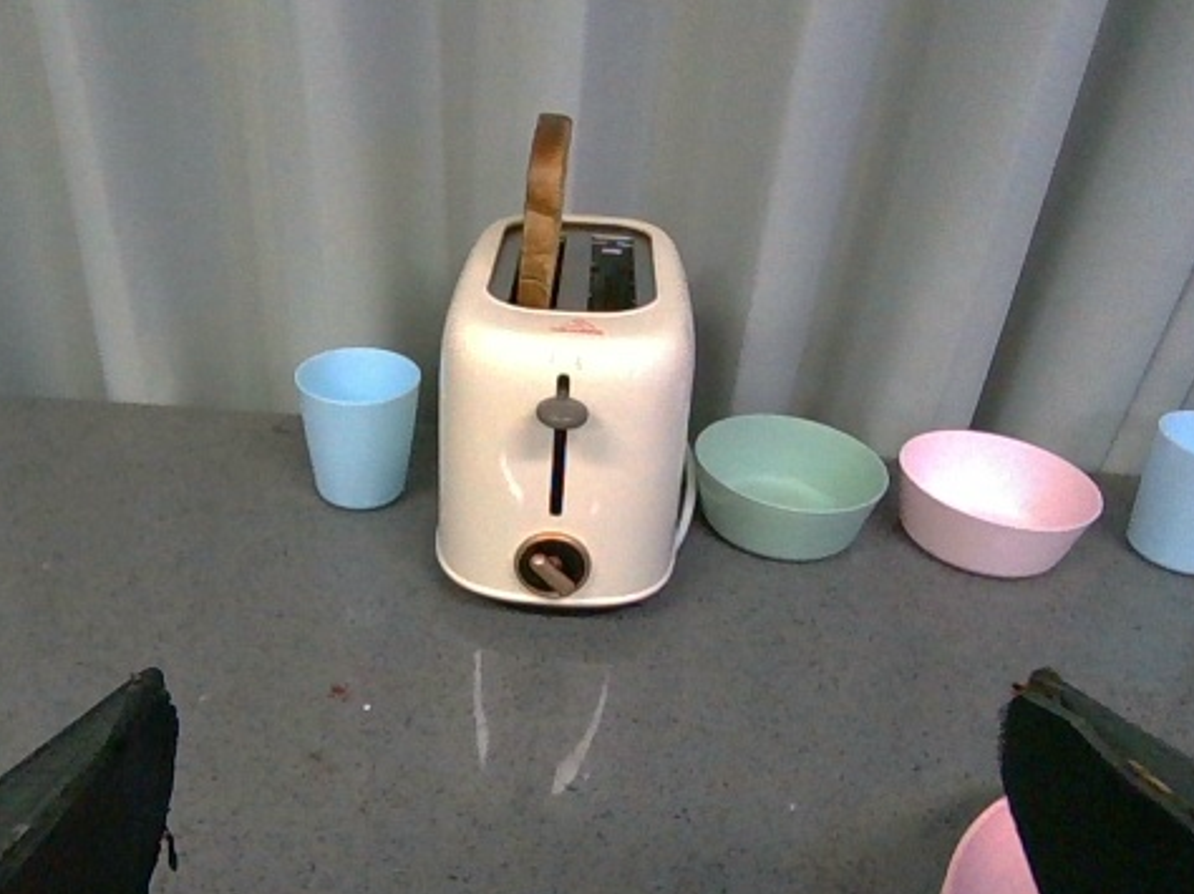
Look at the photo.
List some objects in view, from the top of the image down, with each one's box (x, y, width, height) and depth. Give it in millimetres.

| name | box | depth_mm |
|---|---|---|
| cream toaster | [436, 217, 259, 390] | 493 |
| light blue cup | [295, 348, 126, 161] | 590 |
| green bowl | [695, 416, 194, 146] | 680 |
| pink bowl | [899, 431, 204, 146] | 662 |

